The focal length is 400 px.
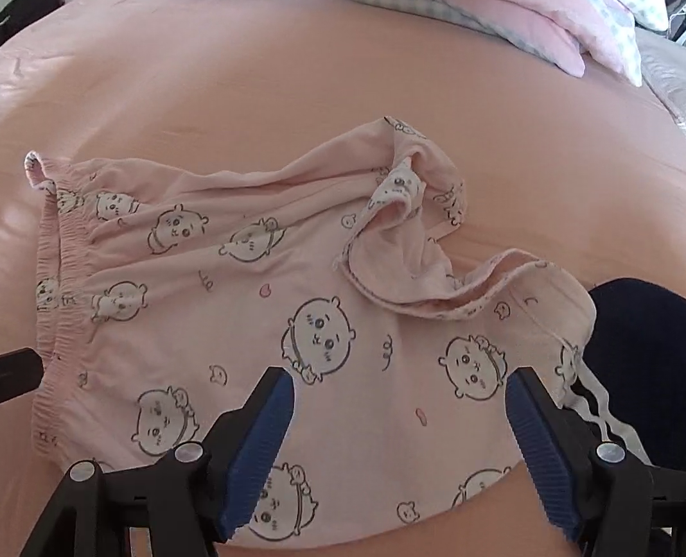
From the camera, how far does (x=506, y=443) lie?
0.190 meters

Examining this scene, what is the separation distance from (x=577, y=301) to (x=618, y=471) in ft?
0.506

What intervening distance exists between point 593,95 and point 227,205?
1.769 feet

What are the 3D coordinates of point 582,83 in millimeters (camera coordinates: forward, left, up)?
(478, -359, 305)

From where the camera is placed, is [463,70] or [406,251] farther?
[463,70]

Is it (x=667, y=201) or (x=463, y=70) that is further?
(x=463, y=70)

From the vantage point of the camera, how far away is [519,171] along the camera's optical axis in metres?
0.327

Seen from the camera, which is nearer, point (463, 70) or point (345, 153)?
point (345, 153)

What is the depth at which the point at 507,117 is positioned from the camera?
1.258 ft

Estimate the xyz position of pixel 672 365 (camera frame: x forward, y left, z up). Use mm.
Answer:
(169, -189, -53)

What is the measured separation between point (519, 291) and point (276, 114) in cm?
27.3

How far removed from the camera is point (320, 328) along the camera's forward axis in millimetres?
214

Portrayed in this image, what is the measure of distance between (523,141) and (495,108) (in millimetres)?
63

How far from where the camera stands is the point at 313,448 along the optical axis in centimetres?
18.8

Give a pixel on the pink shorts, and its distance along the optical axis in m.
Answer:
(288, 310), 0.217 m

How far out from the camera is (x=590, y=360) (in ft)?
0.688

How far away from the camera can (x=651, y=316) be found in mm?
191

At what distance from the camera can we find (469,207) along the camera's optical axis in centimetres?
29.3
